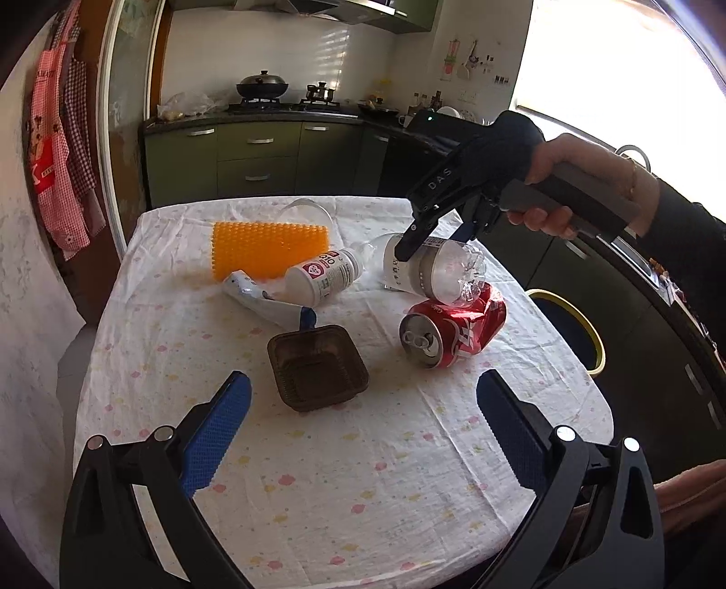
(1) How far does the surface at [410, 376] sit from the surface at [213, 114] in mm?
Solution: The surface at [213, 114] and the surface at [410, 376] sit about 1618 mm from each other.
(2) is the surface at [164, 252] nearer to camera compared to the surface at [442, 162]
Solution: Nope
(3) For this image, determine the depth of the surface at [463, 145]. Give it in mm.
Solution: Along the camera's viewing axis, the surface at [463, 145] is 180 mm out.
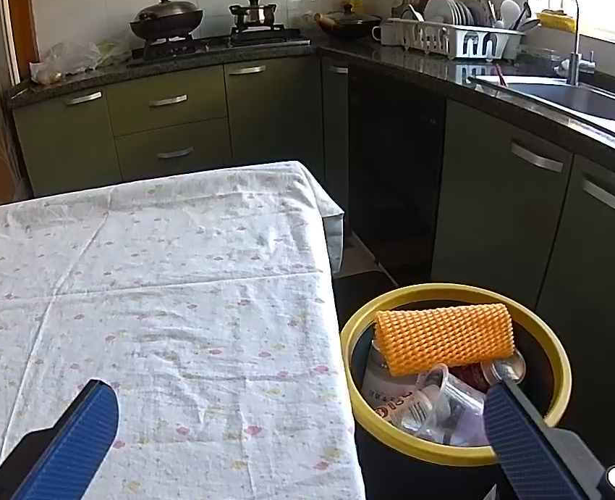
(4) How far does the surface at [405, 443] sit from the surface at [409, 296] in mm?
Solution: The surface at [409, 296] and the surface at [405, 443] sit about 195 mm from each other.
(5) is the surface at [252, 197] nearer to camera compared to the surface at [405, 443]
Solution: Nope
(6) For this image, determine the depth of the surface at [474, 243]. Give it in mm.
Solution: Along the camera's viewing axis, the surface at [474, 243] is 985 mm out.
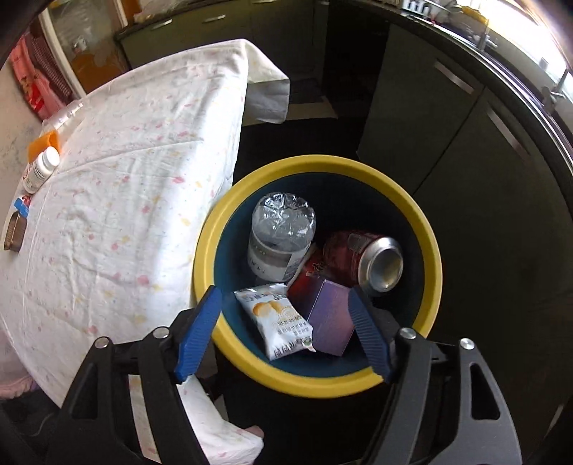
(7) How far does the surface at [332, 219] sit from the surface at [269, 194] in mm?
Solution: The surface at [269, 194] and the surface at [332, 219] sit about 100 mm from each other.
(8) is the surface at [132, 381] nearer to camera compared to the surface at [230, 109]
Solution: Yep
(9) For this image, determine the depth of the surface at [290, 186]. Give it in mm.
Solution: Along the camera's viewing axis, the surface at [290, 186] is 238 mm out.
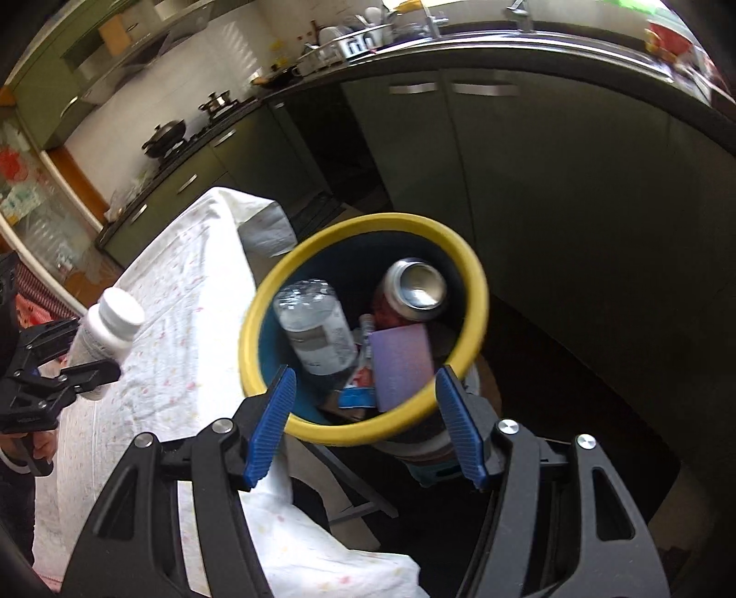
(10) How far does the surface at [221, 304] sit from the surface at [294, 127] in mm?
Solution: The surface at [294, 127] and the surface at [221, 304] sit about 1275 mm from each other.
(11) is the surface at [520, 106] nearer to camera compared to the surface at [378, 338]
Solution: Nope
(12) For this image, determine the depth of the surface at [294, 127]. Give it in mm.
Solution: Along the camera's viewing axis, the surface at [294, 127] is 1176 mm out.
